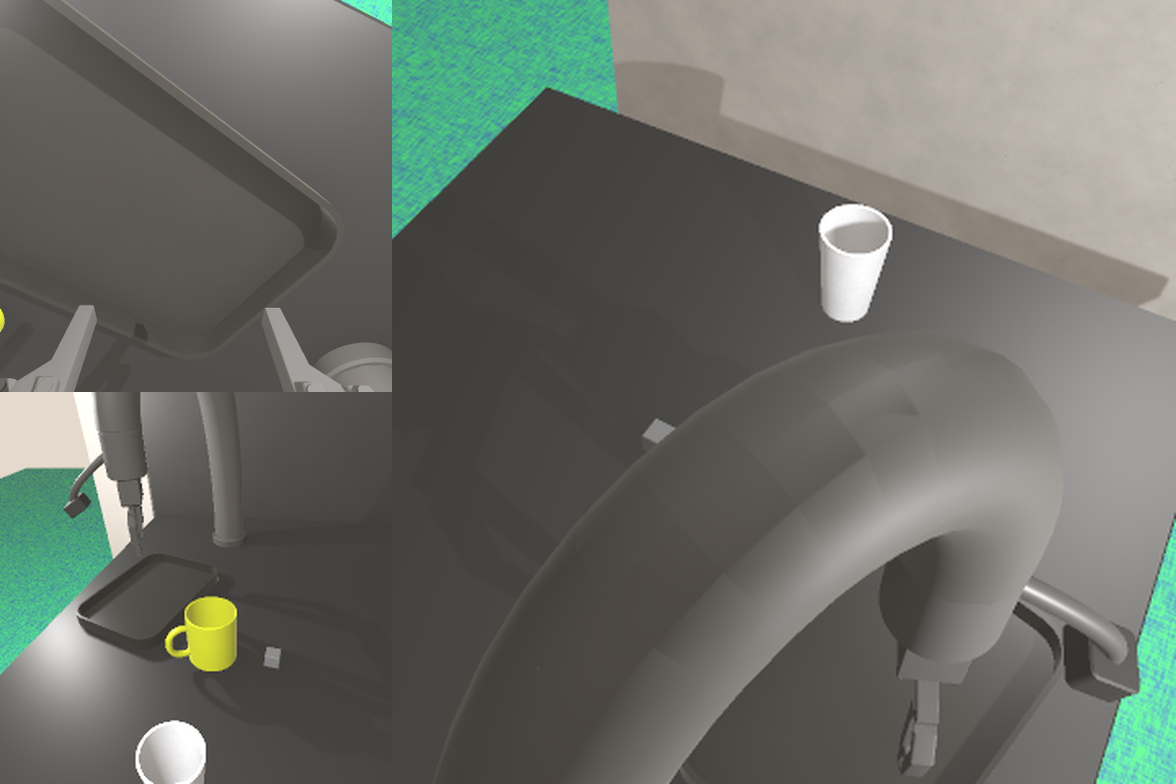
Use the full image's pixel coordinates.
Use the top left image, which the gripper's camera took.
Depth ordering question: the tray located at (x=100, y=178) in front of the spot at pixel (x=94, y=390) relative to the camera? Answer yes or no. yes
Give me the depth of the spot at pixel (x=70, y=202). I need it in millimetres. 198
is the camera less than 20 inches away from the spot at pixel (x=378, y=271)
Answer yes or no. yes
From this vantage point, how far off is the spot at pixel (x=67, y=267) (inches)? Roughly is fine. 9
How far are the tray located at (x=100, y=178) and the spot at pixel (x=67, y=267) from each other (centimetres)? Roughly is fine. 9
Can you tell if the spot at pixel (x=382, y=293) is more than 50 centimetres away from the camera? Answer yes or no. no
